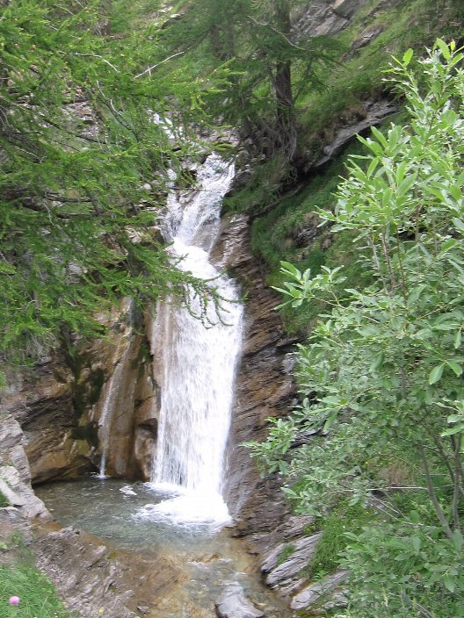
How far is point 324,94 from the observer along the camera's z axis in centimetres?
1484

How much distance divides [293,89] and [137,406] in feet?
25.2

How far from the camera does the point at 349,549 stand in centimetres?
480

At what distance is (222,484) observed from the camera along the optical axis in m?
12.6

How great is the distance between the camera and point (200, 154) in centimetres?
701

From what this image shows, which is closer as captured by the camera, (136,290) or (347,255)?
(136,290)

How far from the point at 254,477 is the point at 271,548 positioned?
1.73 m

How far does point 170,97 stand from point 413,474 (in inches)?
185

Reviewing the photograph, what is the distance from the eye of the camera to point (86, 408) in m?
14.0

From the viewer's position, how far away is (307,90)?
47.8 ft

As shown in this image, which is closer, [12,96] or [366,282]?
[12,96]

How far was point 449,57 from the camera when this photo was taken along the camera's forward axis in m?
4.84

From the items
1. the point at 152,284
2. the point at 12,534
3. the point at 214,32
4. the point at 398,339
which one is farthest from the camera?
the point at 214,32

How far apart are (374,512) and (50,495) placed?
6343mm

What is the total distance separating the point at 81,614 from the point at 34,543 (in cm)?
118

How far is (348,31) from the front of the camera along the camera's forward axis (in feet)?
58.2

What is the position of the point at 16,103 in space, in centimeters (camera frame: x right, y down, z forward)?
(-159, -151, 534)

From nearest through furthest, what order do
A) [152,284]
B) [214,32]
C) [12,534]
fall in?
[152,284]
[12,534]
[214,32]

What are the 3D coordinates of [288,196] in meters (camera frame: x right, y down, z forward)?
(1.15, -2.30, 15.03)

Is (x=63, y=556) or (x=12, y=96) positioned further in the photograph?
(x=63, y=556)

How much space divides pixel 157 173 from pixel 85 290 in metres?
1.57

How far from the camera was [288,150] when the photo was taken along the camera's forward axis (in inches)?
587

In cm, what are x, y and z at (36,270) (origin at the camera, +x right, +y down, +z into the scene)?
(-147, -29, 547)
